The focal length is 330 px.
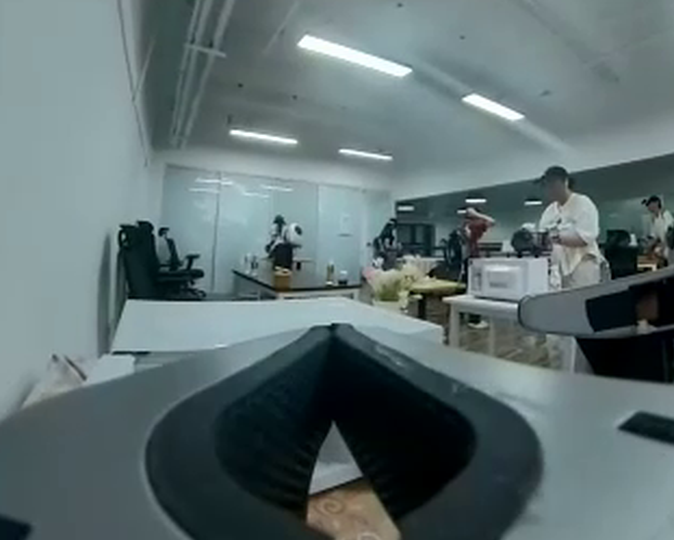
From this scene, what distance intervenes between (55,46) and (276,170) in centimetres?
492.1

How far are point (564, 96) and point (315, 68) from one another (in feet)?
13.664

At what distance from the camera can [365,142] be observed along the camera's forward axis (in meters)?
5.691

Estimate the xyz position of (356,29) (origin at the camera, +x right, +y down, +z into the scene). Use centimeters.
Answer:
(25.7, -275.4, 309.8)

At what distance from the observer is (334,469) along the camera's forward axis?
48.4 centimetres

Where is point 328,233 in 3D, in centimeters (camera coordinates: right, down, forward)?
(-15.1, -64.0, 579.2)

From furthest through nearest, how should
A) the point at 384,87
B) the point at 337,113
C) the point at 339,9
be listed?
1. the point at 337,113
2. the point at 384,87
3. the point at 339,9

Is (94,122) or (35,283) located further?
(94,122)

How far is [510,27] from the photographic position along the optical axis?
2.797 metres

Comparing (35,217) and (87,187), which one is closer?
(35,217)

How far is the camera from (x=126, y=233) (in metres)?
1.947

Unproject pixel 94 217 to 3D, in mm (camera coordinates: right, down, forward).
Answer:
(-1293, -207, 1497)

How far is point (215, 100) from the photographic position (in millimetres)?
4898

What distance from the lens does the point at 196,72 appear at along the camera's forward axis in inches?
108.26

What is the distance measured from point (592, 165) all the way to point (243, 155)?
582.7cm

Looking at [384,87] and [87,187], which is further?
[384,87]

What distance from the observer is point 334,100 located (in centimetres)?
519.8

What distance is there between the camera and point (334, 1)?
2604 millimetres

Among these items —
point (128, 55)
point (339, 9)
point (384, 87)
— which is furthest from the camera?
point (384, 87)

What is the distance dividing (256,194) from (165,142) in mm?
1786

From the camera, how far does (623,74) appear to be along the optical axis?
10.726 ft

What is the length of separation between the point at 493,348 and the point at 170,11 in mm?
4362

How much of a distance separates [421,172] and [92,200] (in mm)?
5593
